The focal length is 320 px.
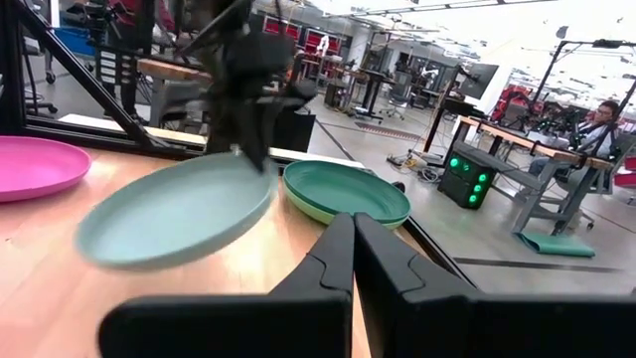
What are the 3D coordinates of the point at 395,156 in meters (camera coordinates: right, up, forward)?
(1.126, 0.300, 4.643)

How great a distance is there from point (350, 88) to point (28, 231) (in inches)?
217.75

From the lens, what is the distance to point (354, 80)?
5.562 m

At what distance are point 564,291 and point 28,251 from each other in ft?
10.005

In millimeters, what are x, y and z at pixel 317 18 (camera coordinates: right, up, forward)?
(11, 2620, 5287)

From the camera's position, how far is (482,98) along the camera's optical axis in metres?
3.523

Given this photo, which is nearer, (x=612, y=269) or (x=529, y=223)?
(x=612, y=269)

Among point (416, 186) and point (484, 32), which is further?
point (484, 32)

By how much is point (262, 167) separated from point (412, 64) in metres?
5.695

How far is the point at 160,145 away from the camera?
2.113 feet

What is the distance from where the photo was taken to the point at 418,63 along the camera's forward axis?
5427 millimetres

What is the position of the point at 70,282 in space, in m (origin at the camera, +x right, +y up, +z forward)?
(-0.246, -0.105, 0.318)

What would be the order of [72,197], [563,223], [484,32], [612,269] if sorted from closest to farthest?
[72,197] < [612,269] < [563,223] < [484,32]

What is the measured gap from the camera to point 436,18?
5200 mm

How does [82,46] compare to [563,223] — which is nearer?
[82,46]

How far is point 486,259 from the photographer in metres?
2.546

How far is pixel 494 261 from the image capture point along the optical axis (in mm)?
2544

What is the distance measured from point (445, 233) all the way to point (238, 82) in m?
2.800

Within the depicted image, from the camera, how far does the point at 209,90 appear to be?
13.23 inches

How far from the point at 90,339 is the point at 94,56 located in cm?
212.2

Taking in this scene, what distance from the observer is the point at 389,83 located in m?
5.532

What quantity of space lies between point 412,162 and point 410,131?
1166mm

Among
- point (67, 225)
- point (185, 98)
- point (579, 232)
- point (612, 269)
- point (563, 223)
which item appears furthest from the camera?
point (579, 232)
